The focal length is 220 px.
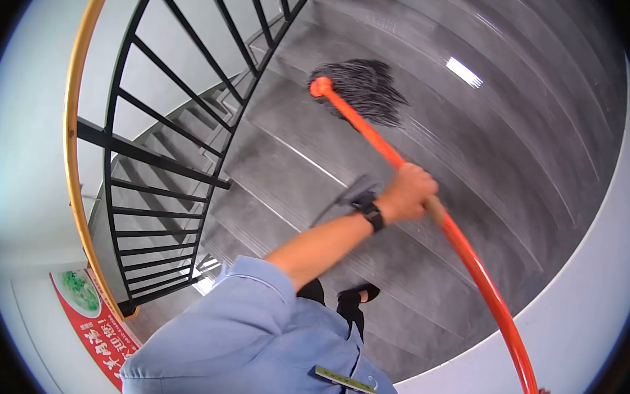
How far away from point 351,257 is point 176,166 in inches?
32.90

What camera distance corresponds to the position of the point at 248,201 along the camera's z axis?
1206mm

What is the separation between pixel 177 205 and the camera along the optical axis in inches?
77.98

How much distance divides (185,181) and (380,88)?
188.7 cm

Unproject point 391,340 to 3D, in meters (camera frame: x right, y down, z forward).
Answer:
(0.472, 0.893, 1.098)

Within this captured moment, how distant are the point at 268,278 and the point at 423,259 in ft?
3.103

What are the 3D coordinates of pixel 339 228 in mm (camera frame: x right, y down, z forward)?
(36, 46, 318)

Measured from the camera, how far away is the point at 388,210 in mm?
339

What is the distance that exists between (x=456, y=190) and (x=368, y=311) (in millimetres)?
784

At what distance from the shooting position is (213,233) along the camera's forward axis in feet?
4.329

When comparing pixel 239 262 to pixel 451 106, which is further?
pixel 451 106

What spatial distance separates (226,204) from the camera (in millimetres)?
1205

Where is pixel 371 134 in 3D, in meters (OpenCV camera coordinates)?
(0.135, -0.147, 0.500)

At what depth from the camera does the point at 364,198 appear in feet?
1.110

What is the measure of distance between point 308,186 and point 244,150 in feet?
1.273

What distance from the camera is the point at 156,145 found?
2.135 m

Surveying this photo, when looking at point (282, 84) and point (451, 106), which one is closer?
point (451, 106)

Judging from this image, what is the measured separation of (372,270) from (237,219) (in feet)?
2.568

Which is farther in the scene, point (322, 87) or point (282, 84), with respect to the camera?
point (282, 84)

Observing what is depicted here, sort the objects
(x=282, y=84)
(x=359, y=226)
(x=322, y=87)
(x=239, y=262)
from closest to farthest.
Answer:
1. (x=239, y=262)
2. (x=359, y=226)
3. (x=322, y=87)
4. (x=282, y=84)

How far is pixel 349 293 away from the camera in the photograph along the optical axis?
1.059 m

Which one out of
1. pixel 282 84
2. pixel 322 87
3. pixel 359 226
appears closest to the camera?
pixel 359 226

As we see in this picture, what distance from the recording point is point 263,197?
104.1 cm
